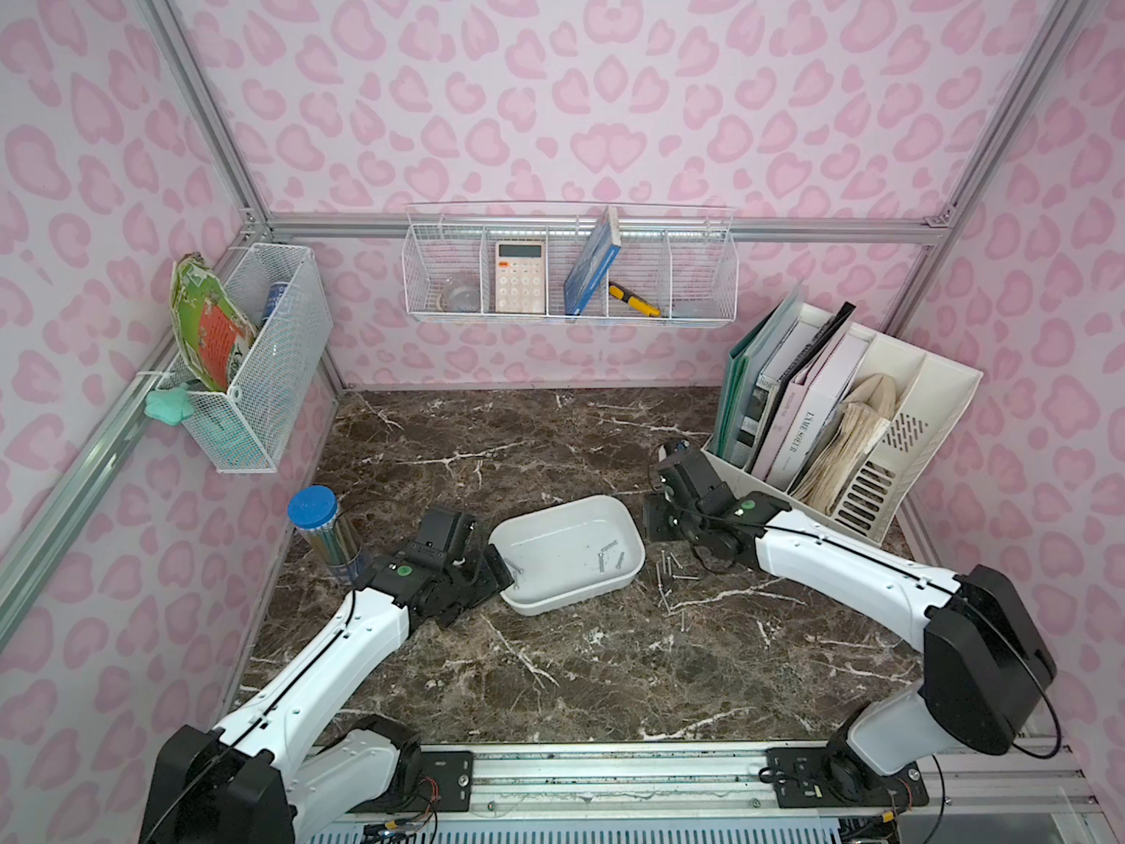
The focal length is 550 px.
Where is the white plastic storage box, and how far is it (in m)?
(565, 553), 0.974 m
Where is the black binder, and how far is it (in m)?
(842, 315), 0.899 m
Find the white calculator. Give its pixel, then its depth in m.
(520, 265), 0.967 m
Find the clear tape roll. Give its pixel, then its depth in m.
(454, 297), 0.957 m
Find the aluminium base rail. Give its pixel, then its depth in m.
(508, 784), 0.759 m
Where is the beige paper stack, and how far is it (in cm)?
(863, 418), 87.7 cm
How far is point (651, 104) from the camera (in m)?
0.846
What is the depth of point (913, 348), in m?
0.907
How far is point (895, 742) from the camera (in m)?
0.580
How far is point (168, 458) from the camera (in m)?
0.772
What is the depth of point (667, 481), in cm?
68.7
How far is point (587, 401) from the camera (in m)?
1.211
